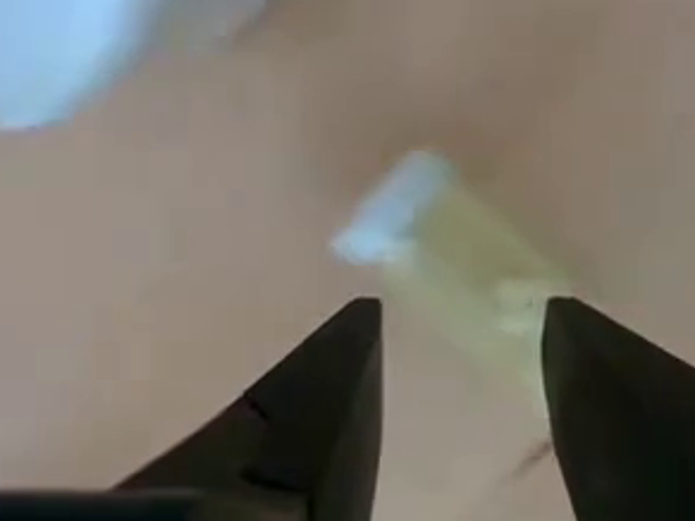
Q1. How far off is the point at column 244, row 32 from whoever took this picture? Roughly is fine.
A1. 16 centimeters

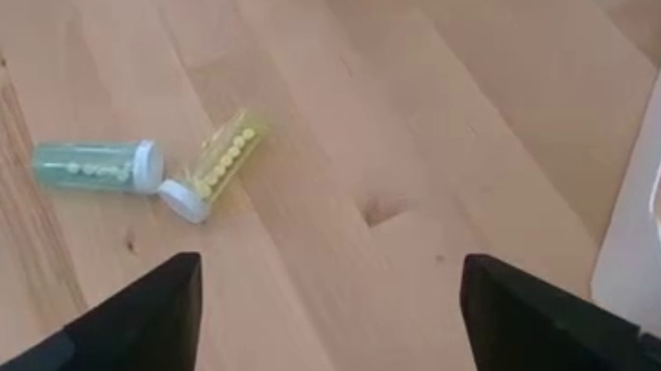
Q2. How far off is the point at column 13, row 109 from whoever took this picture? Roughly is fine.
A2. 33 centimeters

